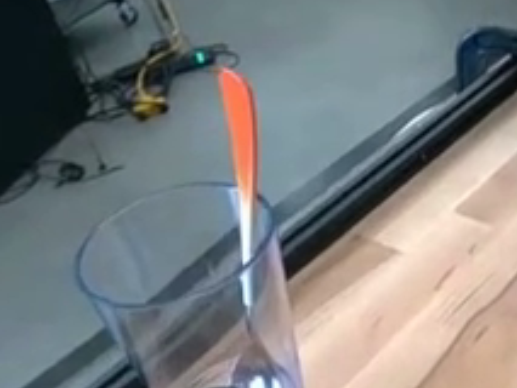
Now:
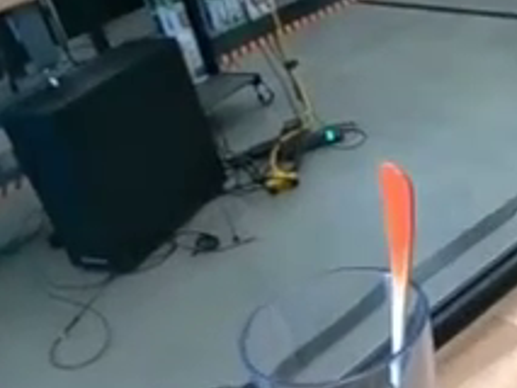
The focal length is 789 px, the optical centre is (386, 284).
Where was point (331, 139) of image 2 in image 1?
[201, 62]
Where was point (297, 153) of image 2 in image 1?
[165, 77]
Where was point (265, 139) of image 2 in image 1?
[131, 61]
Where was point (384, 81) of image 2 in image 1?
[256, 0]
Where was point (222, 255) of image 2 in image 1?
[88, 185]
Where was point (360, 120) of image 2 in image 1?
[231, 41]
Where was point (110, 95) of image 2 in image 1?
out of view
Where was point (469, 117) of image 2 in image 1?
[344, 39]
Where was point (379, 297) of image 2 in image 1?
[227, 213]
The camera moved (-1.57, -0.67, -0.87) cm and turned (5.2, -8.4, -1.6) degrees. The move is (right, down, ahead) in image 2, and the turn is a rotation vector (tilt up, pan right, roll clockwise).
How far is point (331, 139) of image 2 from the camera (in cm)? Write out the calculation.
In image 1: (201, 62)
Lens distortion: small
Corrected for the turn = (201, 62) rotated by (-5.2, 8.4, 1.6) degrees = (327, 138)
Disparity in x = 327 - 331 = -4 px, too small to triangulate
Depth by eye: about 305.6 cm
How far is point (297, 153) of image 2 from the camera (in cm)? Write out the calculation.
In image 1: (165, 77)
Lens distortion: small
Corrected for the turn = (165, 77) rotated by (-5.2, 8.4, 1.6) degrees = (293, 153)
Disparity in x = 293 - 297 = -4 px, too small to triangulate
Depth by eye: about 303.3 cm
